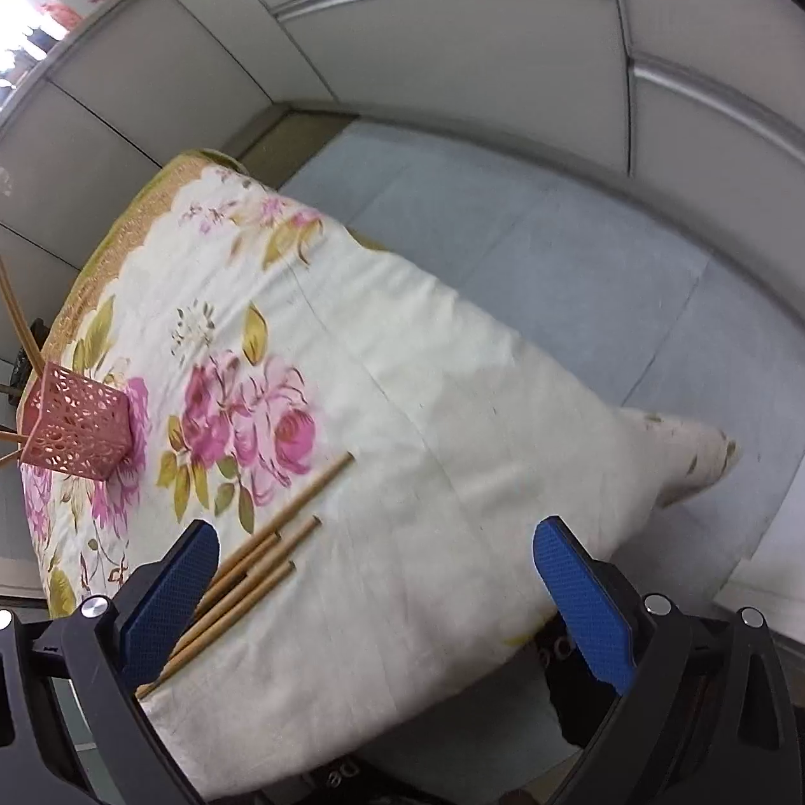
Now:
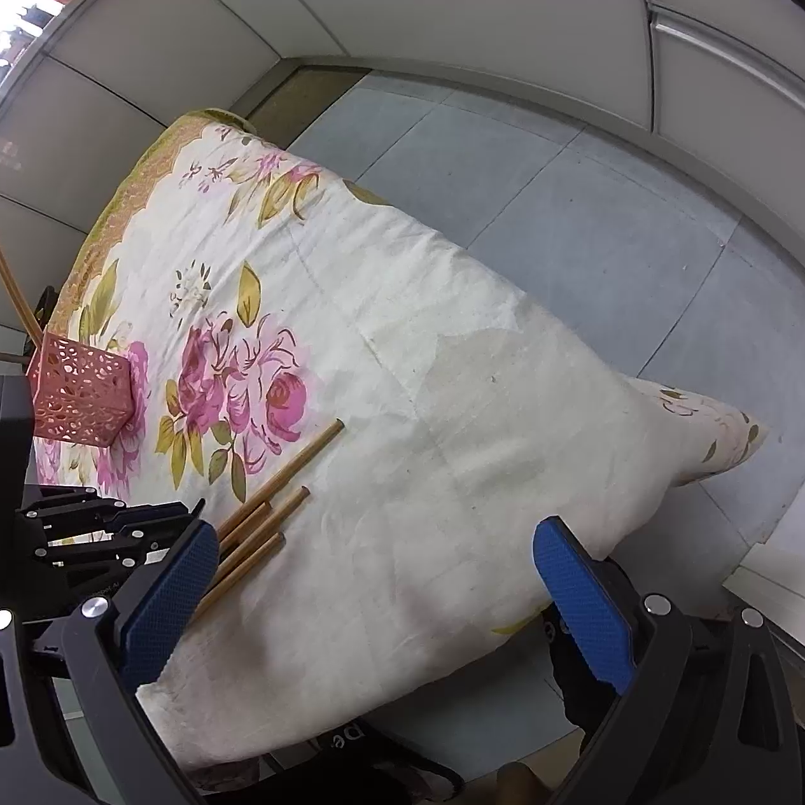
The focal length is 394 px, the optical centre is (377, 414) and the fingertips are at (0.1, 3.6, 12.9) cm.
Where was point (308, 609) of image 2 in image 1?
[319, 634]
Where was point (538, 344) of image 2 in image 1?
[533, 378]
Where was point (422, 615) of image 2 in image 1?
[435, 632]
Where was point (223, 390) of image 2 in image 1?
[229, 425]
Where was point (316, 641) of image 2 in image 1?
[328, 665]
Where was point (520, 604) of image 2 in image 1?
[526, 615]
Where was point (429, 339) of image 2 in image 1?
[434, 376]
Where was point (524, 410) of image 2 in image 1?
[522, 437]
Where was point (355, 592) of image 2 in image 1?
[367, 615]
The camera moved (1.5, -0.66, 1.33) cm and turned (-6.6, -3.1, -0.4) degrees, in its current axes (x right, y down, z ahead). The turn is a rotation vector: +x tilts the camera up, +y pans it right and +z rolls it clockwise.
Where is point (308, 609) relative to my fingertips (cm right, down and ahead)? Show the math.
Same point in image 1: (319, 634)
Lens distortion: large, but it mostly cancels out here
With the camera's turn undone = (319, 634) rotated by (6.6, 3.1, 0.4) degrees = (342, 576)
Shift in x = 342 - 308 = 34 px
Pixels from centre = 342 - 377 = -35 px
Depth = (focal length · move right - pixels from centre · move ahead) / shift = (394 · 1.5 - (-35) · 1.33) / 34 = (591 - (-46.55)) / 34 = 637.55 / 34 = 18.8 cm
Right of the camera ≈ -3.6 cm
Down from the camera ≈ 10.3 cm
From the fingertips = (right, down, depth) - fingertips = (-3.6, 10.3, 18.8) - (0.1, 3.6, 12.9) = (-3.7, 6.7, 5.9) cm
Between the fingers? no
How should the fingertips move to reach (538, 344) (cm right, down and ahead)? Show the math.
Same point in image 1: (533, 378)
Lens distortion: small
With the camera's turn undone = (533, 378) rotated by (6.6, 3.1, 0.4) degrees = (562, 331)
Shift in x = 562 - 538 = 24 px
Pixels from centre = 562 - 377 = 185 px
Depth = (focal length · move right - pixels from centre · move ahead) / shift = (394 · 1.5 - 185 · 1.33) / 24 = (591 - 246.05) / 24 = 344.95 / 24 = 14.4 cm
Right of the camera ≈ 6.4 cm
Down from the camera ≈ -2.8 cm
From the fingertips = (right, down, depth) - fingertips = (6.4, -2.8, 14.4) - (0.1, 3.6, 12.9) = (6.3, -6.4, 1.5) cm
Between the fingers? no
